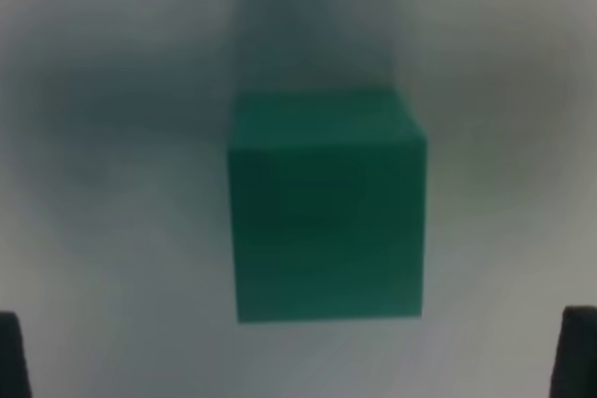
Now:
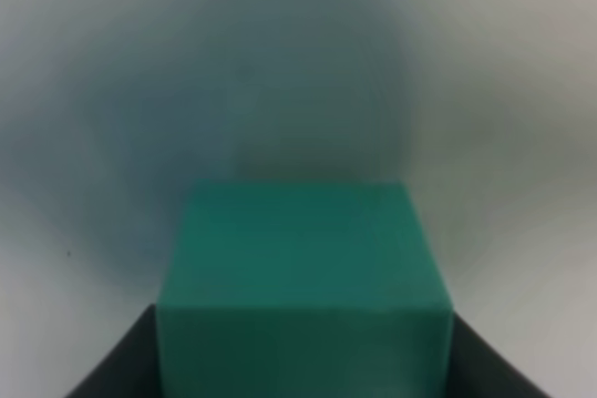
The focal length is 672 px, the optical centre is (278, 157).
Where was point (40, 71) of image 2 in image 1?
[136, 11]
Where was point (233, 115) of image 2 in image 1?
[278, 68]
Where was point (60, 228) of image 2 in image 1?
[123, 143]
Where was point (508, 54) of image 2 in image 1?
[491, 49]
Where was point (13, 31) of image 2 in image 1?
out of view
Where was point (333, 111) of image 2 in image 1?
[355, 75]
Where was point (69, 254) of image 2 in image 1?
[125, 166]
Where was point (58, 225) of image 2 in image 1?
[122, 140]
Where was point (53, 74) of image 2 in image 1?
[146, 15]
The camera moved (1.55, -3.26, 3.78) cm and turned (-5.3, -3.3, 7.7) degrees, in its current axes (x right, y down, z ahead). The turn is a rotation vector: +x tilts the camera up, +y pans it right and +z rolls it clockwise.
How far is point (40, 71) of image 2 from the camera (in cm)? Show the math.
Same point in image 1: (136, 11)
Lens distortion: small
Corrected for the turn = (136, 11) rotated by (5.3, 3.3, -7.7) degrees = (150, -35)
Shift in x = 150 − 40 = 110 px
Pixels from centre = 150 − 278 = -128 px
Depth = (focal length × move right − pixels from centre × move ahead) / shift = (672 × 1.55 − (-128) × 3.78) / 110 = (1041.6 − (-483.84)) / 110 = 1525.44 / 110 = 13.9 cm
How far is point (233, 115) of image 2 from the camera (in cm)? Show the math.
Same point in image 1: (278, 68)
Lens distortion: small
Corrected for the turn = (278, 68) rotated by (5.3, 3.3, -7.7) degrees = (301, 2)
Shift in y = 2 − 115 = -113 px
Pixels from centre = 2 − 157 = -155 px
Depth = (focal length × move down − pixels from centre × move ahead) / shift = (672 × (-3.26) − (-155) × 3.78) / (-113) = (-2190.72 − (-585.9)) / (-113) = -1604.82 / (-113) = 14.2 cm
